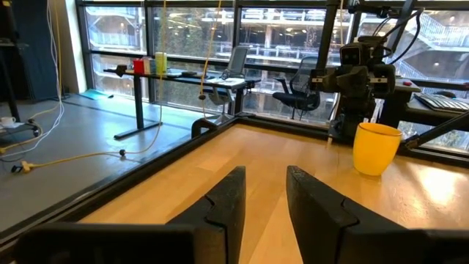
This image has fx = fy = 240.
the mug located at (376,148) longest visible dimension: 12.6 centimeters
